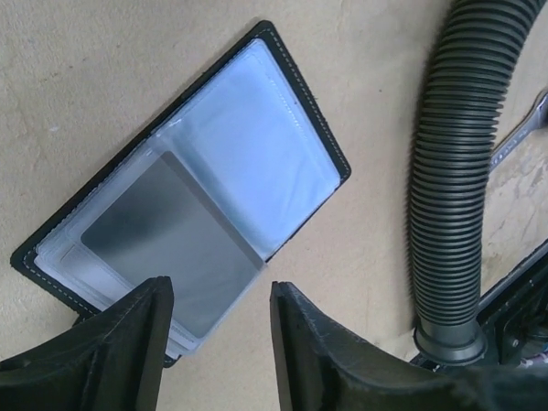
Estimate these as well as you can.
the ribbed hose fingertip range (cm): 21.8
the card holder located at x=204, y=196 fingertip range (cm): 5.1
